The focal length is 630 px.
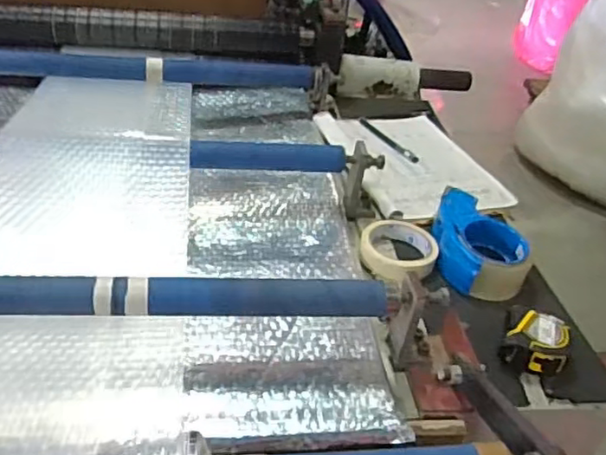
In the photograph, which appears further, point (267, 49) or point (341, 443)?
point (267, 49)

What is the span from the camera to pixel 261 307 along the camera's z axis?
601 mm

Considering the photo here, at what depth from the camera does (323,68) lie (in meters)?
1.028

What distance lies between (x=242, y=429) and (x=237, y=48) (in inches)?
29.89

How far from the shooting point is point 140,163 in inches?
28.58

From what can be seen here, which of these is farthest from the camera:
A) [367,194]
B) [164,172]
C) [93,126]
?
[367,194]

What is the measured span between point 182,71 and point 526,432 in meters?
0.762

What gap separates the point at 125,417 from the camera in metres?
0.570

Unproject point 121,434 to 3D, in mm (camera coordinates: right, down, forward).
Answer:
(-163, 186, 556)

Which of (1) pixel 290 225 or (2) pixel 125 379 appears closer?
(2) pixel 125 379

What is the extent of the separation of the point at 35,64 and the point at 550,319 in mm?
823

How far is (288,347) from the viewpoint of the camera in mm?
647

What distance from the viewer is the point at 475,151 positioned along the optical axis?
2822 millimetres

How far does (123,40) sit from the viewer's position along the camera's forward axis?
106.6 cm

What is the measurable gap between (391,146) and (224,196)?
0.308 m

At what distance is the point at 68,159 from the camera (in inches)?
28.41

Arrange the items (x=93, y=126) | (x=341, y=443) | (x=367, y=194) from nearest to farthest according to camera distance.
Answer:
(x=341, y=443) → (x=93, y=126) → (x=367, y=194)

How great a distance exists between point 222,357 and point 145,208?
18.4cm

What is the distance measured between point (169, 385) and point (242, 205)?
1.016 ft

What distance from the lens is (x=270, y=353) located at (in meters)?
0.638

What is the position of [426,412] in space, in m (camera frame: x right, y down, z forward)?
(0.120, 0.181, 0.623)

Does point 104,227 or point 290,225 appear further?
point 290,225

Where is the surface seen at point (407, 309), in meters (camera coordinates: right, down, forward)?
(0.101, 0.080, 0.622)
